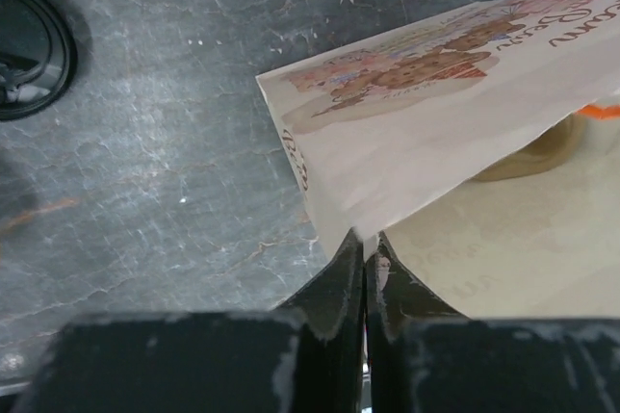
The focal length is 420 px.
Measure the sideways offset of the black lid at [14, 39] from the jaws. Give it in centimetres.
left 23.5
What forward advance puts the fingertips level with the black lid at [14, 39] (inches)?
6.7
